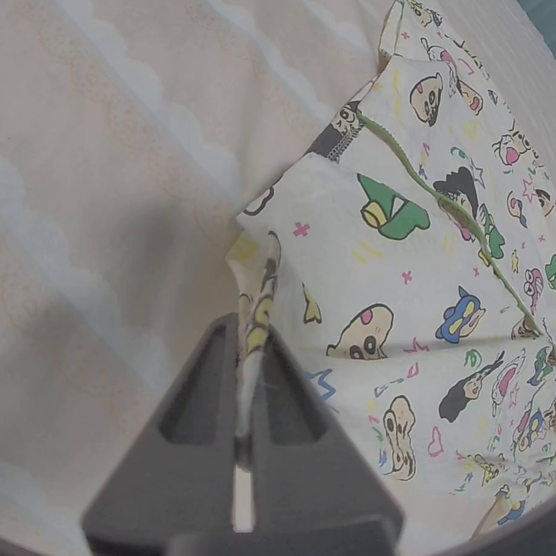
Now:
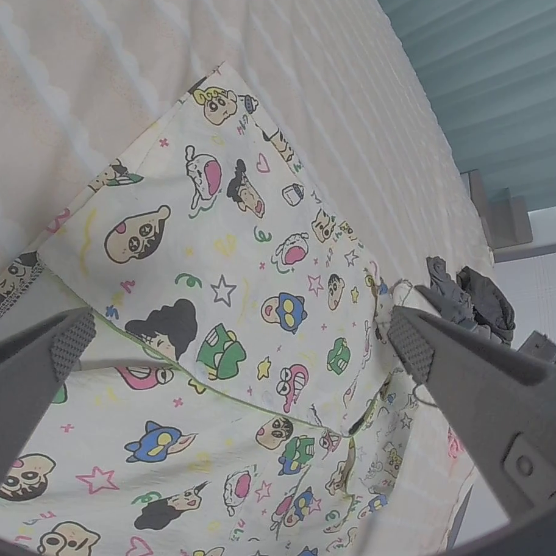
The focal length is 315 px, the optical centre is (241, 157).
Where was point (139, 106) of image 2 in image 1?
[319, 27]
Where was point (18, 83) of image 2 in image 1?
[190, 1]
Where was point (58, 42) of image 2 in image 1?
out of view
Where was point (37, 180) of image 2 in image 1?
[236, 99]
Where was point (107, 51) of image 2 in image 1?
out of view
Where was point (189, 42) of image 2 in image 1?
out of view
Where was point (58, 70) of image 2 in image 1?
out of view
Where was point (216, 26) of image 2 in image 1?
out of view
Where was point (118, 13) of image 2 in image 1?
out of view
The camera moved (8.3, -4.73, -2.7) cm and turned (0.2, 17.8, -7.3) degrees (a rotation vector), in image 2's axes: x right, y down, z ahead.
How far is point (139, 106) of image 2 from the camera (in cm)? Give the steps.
In image 1: (319, 27)
Lens distortion: too large to triangulate
Depth by eye: about 24.9 cm
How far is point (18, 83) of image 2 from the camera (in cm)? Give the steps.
In image 1: (190, 1)
Lens distortion: too large to triangulate
Depth by eye: about 18.7 cm
